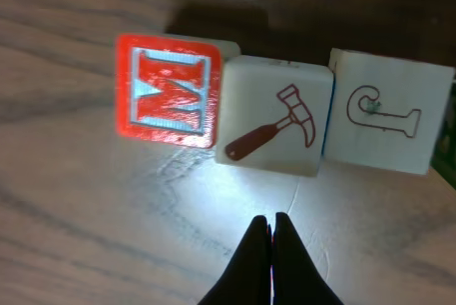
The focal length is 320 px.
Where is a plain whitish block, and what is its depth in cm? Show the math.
Location: (391, 90)
Edge pixels: (332, 104), (440, 122)
Apparent size = sqrt((440 - 332)^2 + (122 - 104)^2) = 109 px
Actual size ≈ 2.8 cm
Depth = focal length * actual size / apparent size = 320 * 2.8 / 109 = 8.2 cm
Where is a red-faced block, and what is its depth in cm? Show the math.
Location: (170, 68)
Edge pixels: (162, 141), (171, 39)
Apparent size = sqrt((171 - 162)^2 + (141 - 39)^2) = 102 px
Actual size ≈ 2.9 cm
Depth = focal length * actual size / apparent size = 320 * 2.9 / 102 = 9.1 cm
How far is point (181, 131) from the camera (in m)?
0.094
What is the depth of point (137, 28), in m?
0.118
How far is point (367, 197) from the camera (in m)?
0.125
